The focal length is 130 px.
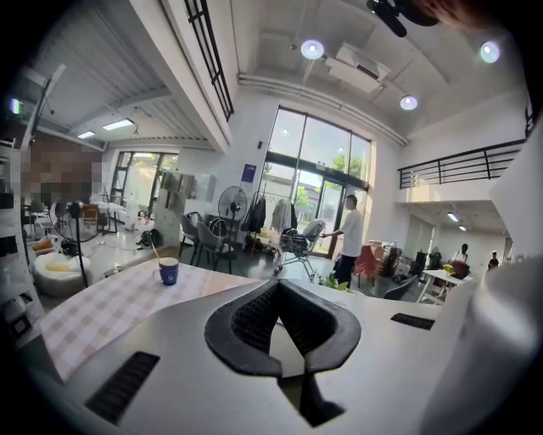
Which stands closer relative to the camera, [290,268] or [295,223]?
[290,268]

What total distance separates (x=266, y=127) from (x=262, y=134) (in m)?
0.28

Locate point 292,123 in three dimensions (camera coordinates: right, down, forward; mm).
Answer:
(519, -2885, 3433)

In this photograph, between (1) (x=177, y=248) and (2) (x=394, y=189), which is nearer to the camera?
(1) (x=177, y=248)

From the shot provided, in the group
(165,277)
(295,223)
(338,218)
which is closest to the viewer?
(165,277)

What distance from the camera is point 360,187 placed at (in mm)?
3732

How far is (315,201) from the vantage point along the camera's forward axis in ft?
12.06

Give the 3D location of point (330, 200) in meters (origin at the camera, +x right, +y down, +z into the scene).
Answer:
(1.678, -0.522, 3.723)

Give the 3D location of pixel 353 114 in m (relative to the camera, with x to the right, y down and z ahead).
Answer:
(2.479, -3.279, 3.062)

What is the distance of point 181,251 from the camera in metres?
2.24

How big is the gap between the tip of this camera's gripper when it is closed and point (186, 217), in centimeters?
206.2

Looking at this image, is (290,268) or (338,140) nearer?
(290,268)

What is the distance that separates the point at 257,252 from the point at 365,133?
5.26 metres

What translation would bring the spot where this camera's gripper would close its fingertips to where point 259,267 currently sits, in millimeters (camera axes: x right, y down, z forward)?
(-319, 910, 2258)

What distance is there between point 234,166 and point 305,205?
223.0 cm

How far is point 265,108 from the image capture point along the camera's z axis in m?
3.07

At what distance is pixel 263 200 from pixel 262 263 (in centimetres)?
142.1

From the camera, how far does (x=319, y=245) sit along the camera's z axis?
3757 mm

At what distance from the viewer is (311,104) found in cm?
316.0

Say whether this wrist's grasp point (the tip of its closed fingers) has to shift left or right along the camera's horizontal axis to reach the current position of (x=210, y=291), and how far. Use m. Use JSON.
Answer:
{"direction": "left", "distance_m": 0.257}

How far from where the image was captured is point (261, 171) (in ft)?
10.46

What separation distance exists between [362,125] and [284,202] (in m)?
3.96

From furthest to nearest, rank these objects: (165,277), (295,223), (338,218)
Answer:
(338,218) → (295,223) → (165,277)

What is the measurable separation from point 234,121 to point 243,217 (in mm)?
2700

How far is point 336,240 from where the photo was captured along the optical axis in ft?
12.21

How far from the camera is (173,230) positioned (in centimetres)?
258.4

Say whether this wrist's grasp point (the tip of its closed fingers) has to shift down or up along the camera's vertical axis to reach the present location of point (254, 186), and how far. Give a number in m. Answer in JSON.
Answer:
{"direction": "up", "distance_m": 0.830}
